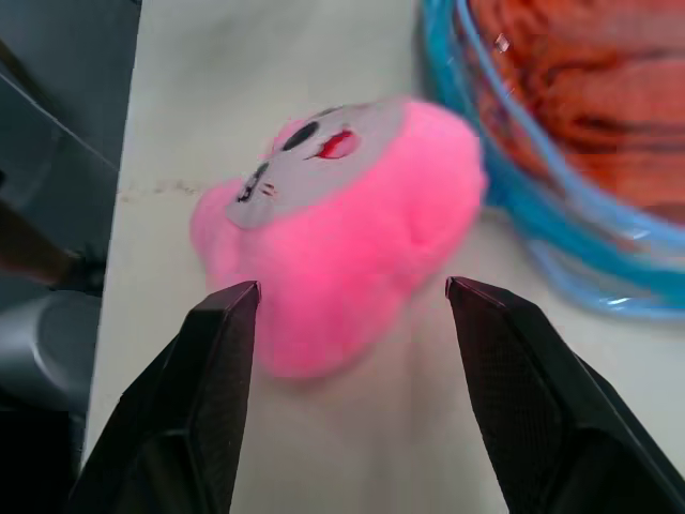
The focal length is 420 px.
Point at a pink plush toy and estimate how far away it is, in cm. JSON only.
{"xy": [362, 198], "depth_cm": 11.0}
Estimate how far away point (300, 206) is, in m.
0.111
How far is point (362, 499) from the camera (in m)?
0.116
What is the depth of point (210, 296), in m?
0.095
